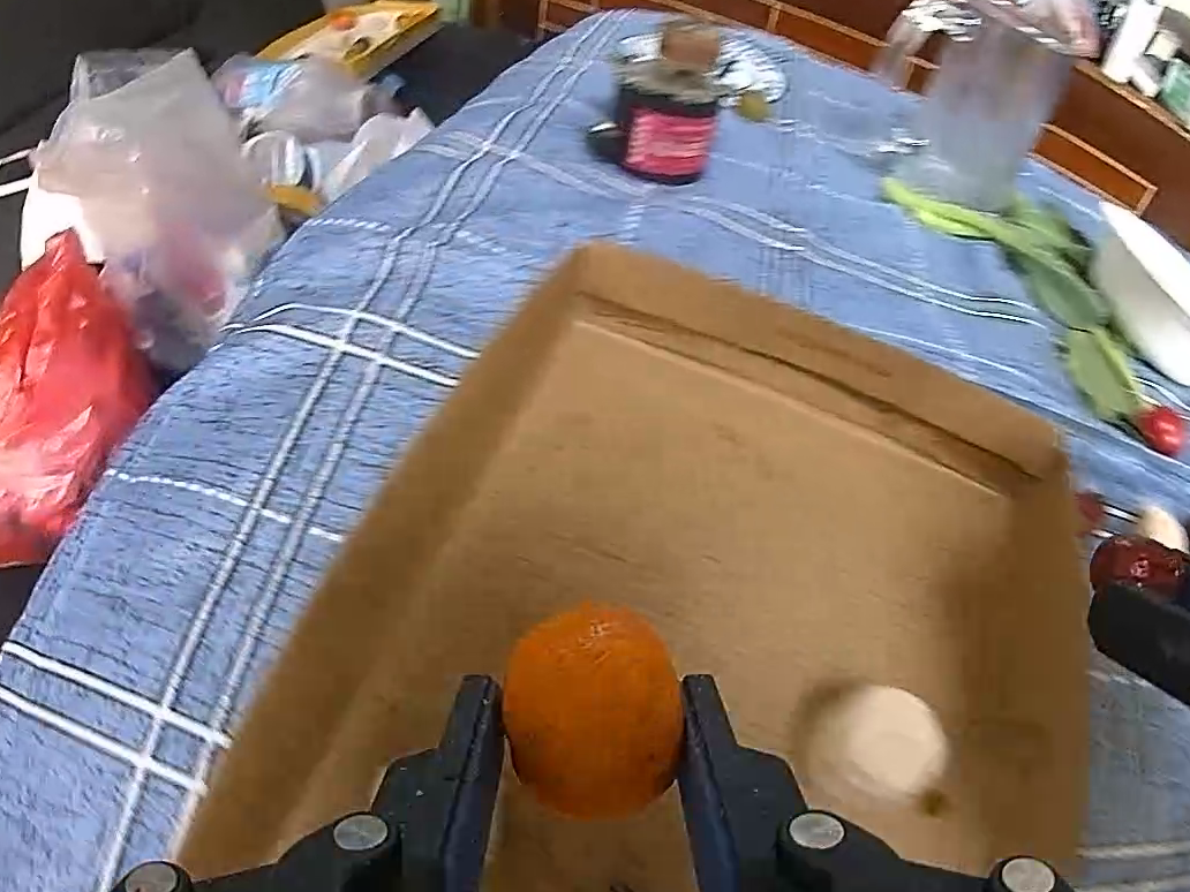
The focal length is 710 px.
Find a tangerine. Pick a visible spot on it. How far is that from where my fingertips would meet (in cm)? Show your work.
Where the fingertips would meet: pixel (587, 693), depth ≈ 13.1 cm
Tangerine: pixel (588, 688), depth ≈ 10.0 cm
Forward = object depth − fingertip depth = 10.0 − 13.1 = -3.1 cm
Right of the fingertips ≈ 0.0 cm
Down from the fingertips ≈ -0.9 cm
Straight-line distance = √(forward² + right² + down²) = √((-3.1)² + 0.0² + (-0.9)²) = 3.2 cm
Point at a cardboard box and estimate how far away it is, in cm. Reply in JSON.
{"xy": [819, 511], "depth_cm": 23.7}
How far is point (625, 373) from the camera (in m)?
0.261
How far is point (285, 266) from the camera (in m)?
0.265
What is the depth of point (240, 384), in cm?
22.8
